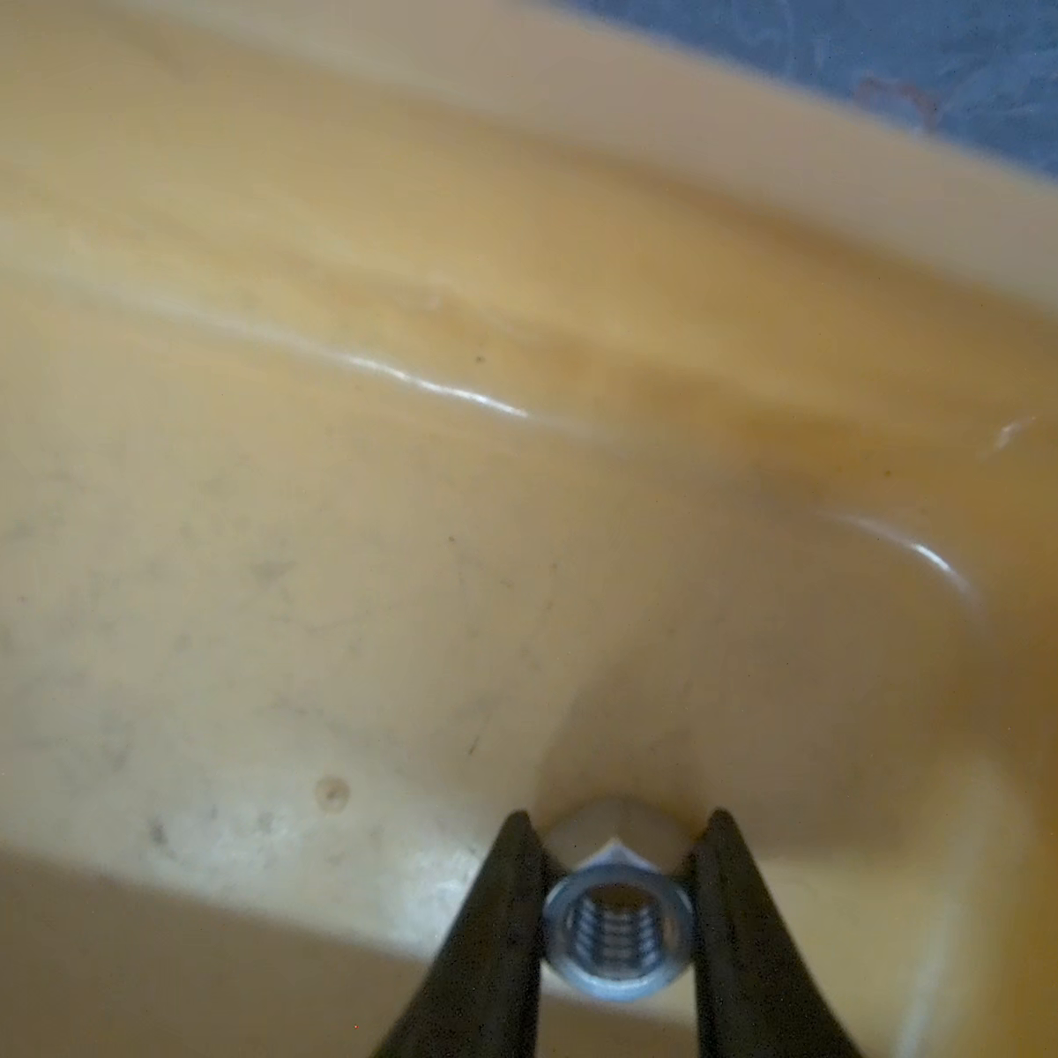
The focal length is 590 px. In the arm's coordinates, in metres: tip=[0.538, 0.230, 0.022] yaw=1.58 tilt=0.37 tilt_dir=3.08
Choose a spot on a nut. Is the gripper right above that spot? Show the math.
Nut: pixel (614, 926)
Where the gripper would land: (612, 854)
Offset right in the image ≈ 0.000 m
Offset up in the image ≈ -0.008 m
Image right, in the arm's axes = (cos(yaw), sin(yaw)) = (cos(1.58), sin(1.58)) = (-0.009, 1.000)
Image up, in the arm's axes = (-sin(yaw), cos(yaw)) = (-1.000, -0.009)
Move = offset right * image right + offset up * image up = 0.000 * (-0.009, 1.000) + (-0.008) * (-1.000, -0.009) = (0.008, 0.000) m
Goal = tip + move = (0.538, 0.230) + (0.008, 0.000) = (0.546, 0.230) m
Distance to move = sqrt(0.008^2 + 0.000^2) = 0.008 m
Lined up (within 0.02 m)? 0.008 < 0.02, so yes
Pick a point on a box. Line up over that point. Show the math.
Box: pixel (217, 550)
Where the gripper would land: (612, 854)
Offset right in the image ≈ -0.062 m
Offset up in the image ≈ 0.046 m
Image right, in the arm's axes = (cos(yaw), sin(yaw)) = (cos(1.58), sin(1.58)) = (-0.009, 1.000)
Image up, in the arm's axes = (-sin(yaw), cos(yaw)) = (-1.000, -0.009)
Move = offset right * image right + offset up * image up = -0.062 * (-0.009, 1.000) + 0.046 * (-1.000, -0.009) = (-0.045, -0.062) m
Goal = tip + move = (0.538, 0.230) + (-0.045, -0.062) = (0.493, 0.168) m
Distance to move = sqrt((-0.045)^2 + (-0.062)^2) = 0.077 m
Lined up before moving (within 0.02 m)? 0.077 >= 0.02, so no
